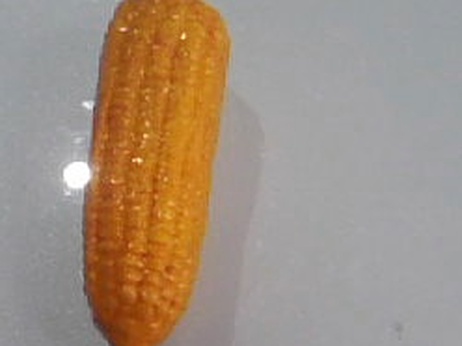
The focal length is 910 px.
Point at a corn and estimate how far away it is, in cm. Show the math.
Pixel: (164, 54)
Edges: (92, 166), (208, 181)
Apparent span = sqrt((208 - 92)^2 + (181 - 166)^2) = 117 px
True span: about 4.0 cm
Distance = focal length * true span / apparent span = 910 * 4.0 / 117 = 31.1 cm
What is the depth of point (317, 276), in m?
0.33
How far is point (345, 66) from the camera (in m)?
0.36
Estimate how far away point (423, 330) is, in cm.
31.8
